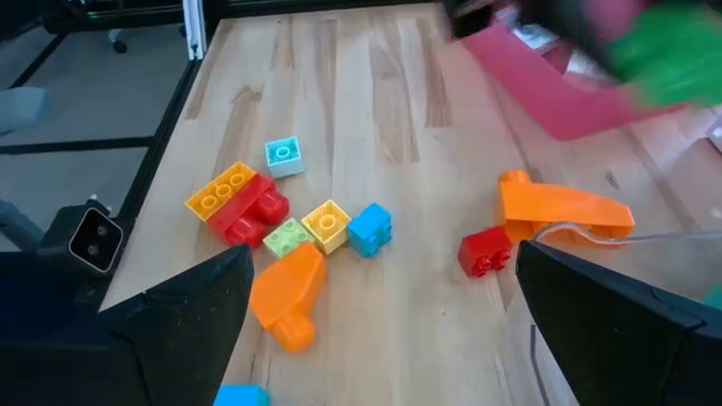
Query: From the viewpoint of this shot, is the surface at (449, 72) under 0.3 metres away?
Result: No
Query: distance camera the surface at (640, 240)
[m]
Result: 0.297
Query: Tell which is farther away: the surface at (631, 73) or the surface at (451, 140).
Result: surface at (451, 140)
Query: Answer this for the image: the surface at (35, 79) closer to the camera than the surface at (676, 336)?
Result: No
